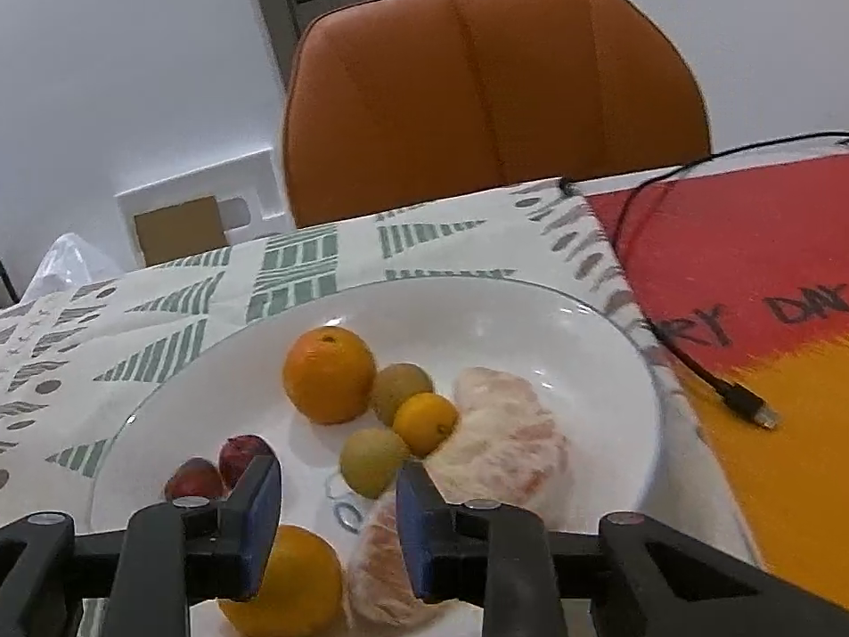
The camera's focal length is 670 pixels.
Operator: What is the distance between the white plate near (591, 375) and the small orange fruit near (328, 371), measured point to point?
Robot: Looks like 10.6 centimeters.
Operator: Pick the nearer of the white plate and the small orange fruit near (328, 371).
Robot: Pretty sure it's the white plate.
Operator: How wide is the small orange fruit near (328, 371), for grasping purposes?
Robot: I'd put it at 3.9 centimeters.
